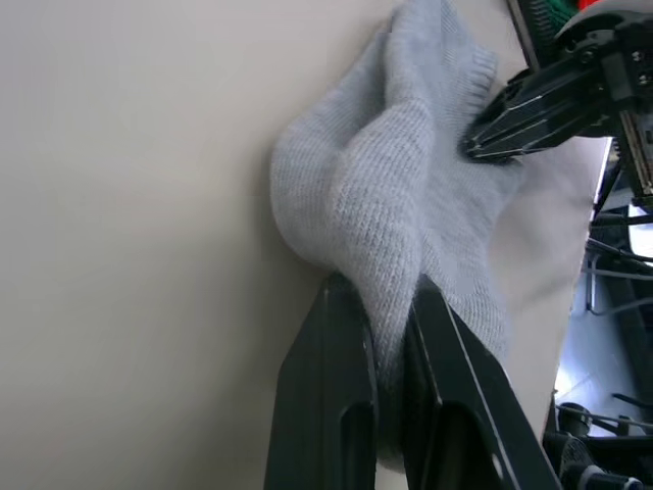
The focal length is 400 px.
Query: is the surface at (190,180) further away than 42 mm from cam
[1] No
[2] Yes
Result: 2
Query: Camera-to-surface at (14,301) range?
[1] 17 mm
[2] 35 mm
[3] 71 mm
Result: 3
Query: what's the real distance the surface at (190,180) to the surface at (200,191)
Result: 3 mm
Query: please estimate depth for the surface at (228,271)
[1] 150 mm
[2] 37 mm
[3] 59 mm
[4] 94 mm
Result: 4
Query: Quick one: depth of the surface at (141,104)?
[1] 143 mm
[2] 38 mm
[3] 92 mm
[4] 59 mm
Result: 3
